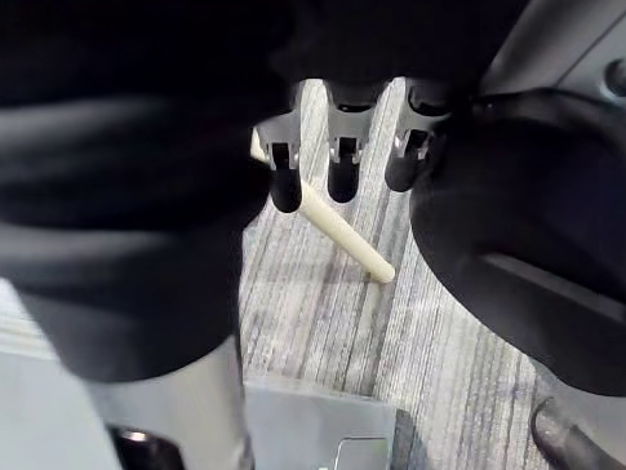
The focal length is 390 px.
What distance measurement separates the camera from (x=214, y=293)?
0.189 ft

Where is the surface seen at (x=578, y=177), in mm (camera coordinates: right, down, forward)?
(56, -12, 79)

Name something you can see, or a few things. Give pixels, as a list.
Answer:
- beige stick [340, 236]

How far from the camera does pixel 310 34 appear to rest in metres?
0.050

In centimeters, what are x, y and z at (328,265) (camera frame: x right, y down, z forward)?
(2.2, 4.3, 54.6)

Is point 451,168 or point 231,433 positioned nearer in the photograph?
point 231,433

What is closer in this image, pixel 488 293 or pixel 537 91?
pixel 537 91

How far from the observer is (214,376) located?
6.4cm

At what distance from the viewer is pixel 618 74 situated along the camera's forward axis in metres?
0.069

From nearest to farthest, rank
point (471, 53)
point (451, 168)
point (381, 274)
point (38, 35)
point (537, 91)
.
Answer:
point (38, 35)
point (471, 53)
point (537, 91)
point (451, 168)
point (381, 274)

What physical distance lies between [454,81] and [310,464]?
0.864 feet

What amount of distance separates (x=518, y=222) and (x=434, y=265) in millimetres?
37

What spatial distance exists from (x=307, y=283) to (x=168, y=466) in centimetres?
48.9

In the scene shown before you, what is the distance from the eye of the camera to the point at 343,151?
0.130 metres

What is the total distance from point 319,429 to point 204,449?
24.0 cm

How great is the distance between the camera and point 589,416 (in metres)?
0.143

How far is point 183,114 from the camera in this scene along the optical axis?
1.69 inches

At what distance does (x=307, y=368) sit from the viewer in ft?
1.614
